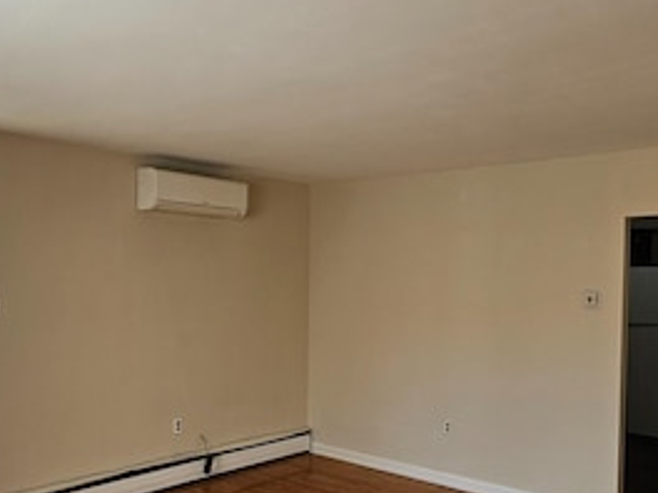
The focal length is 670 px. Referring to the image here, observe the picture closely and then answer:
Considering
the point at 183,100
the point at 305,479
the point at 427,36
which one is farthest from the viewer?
the point at 305,479

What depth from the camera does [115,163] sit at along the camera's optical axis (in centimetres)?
490

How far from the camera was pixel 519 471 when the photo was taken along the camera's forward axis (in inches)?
183

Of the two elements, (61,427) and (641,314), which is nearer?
(61,427)

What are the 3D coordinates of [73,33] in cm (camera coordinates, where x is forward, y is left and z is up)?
(255, 87, 73)

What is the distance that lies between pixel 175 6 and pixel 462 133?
206 cm

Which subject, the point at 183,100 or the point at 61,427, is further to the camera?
the point at 61,427

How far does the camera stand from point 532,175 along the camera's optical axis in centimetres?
469

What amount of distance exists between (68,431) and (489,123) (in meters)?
3.35

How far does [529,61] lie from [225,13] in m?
1.13

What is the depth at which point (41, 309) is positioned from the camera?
4520mm

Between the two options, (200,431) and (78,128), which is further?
(200,431)

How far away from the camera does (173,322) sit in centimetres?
521

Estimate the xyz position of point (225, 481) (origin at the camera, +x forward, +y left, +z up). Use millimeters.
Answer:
(5201, 774, -1830)

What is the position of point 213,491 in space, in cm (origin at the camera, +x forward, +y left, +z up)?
(496, 83, -182)

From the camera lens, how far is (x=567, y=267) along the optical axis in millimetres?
4466

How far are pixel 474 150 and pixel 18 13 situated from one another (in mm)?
2806

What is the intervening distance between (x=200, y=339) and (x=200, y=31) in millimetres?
3328

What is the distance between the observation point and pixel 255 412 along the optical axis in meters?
5.73

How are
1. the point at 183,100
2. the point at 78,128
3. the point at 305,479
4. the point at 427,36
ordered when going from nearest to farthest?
1. the point at 427,36
2. the point at 183,100
3. the point at 78,128
4. the point at 305,479

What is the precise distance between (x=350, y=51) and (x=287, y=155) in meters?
2.24

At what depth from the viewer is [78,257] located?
15.4 ft

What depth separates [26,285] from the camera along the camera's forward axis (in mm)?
4457
